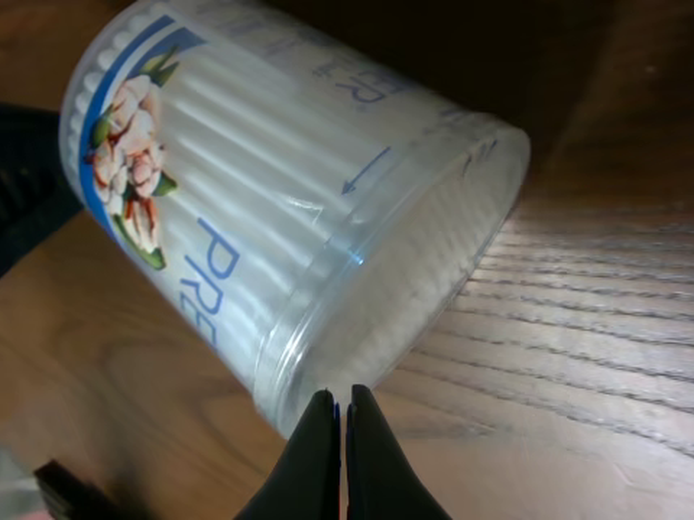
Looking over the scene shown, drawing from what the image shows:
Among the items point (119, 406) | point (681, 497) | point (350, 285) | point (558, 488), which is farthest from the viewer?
point (119, 406)

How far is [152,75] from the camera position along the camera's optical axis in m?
0.088

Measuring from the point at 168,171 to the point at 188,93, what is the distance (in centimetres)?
1.5

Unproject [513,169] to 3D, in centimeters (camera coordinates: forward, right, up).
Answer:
(10.4, 3.7, 2.0)

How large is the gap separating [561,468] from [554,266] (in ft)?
0.207

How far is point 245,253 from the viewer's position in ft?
0.247

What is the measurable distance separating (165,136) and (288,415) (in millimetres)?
55

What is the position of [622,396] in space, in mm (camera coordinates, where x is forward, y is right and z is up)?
(123, 71, -35)

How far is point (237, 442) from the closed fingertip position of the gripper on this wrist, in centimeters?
17.7

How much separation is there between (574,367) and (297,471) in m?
0.095

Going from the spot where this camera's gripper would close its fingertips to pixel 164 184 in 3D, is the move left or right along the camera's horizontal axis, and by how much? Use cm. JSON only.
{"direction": "left", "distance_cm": 3.0}

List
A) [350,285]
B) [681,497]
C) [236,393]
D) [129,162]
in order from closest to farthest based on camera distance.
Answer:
1. [350,285]
2. [129,162]
3. [681,497]
4. [236,393]

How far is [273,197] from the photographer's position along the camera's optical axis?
0.074 m

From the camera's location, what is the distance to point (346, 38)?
13.8 centimetres

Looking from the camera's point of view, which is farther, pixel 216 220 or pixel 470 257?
pixel 470 257

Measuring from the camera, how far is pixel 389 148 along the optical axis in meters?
0.071

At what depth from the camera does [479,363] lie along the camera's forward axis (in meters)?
0.145

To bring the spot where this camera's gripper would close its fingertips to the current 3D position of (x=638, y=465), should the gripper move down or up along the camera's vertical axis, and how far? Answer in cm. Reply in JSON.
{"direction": "down", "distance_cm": 2.0}

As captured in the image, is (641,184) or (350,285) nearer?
(350,285)

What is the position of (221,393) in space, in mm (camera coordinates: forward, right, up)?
(245, -66, -70)

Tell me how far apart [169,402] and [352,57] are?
0.259m

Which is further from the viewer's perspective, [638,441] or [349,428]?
[638,441]

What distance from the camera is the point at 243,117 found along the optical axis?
0.259 ft

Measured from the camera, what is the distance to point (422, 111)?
0.249 feet

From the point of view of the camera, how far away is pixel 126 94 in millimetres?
90

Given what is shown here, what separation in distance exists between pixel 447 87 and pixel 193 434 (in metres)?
0.247

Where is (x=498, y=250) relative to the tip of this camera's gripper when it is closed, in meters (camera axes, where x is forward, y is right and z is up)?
(0.036, 0.045, 0.037)
